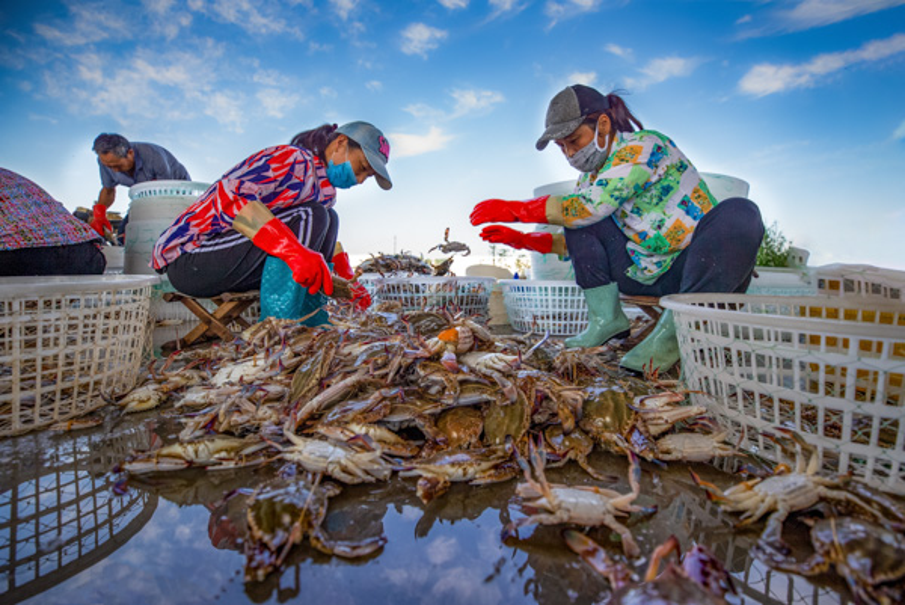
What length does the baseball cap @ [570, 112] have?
Looks like 0.8 feet.

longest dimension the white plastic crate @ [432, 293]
Probably 1.9 feet.

